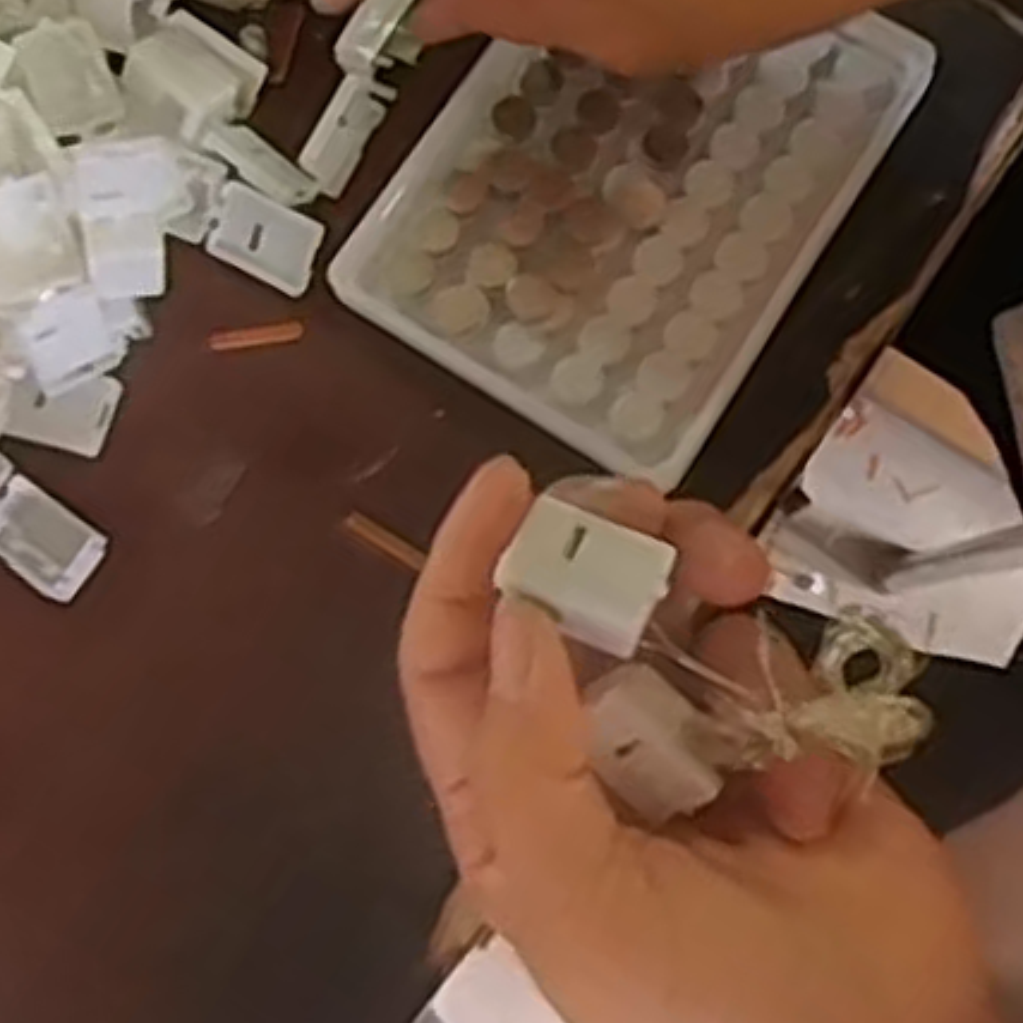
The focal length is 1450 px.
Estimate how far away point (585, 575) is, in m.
0.245
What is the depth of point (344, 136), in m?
0.357
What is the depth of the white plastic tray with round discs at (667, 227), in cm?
35.2
